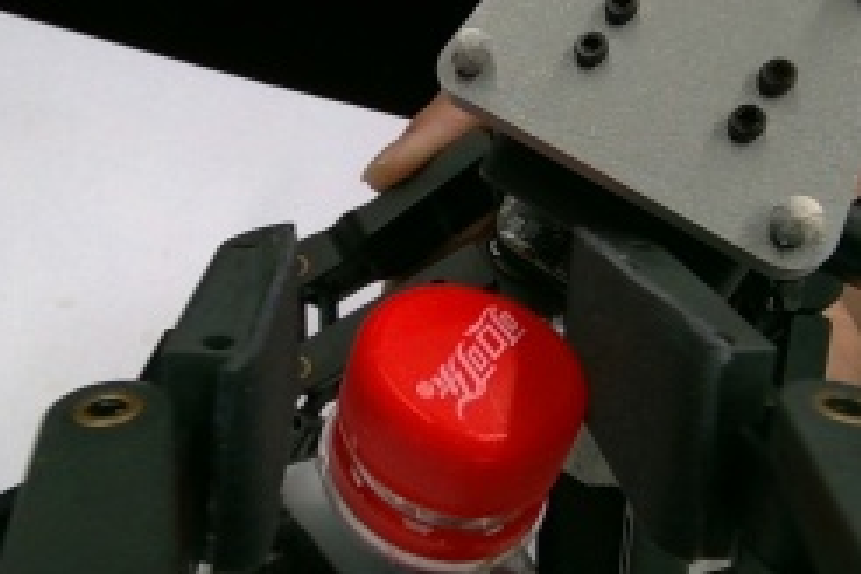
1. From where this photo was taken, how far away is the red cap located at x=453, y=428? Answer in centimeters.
Roughly 9.5 centimeters from the viewpoint.
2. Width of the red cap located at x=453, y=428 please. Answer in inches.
I'd put it at 1.1 inches.
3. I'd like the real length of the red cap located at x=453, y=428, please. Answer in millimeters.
My estimate is 40 millimeters.
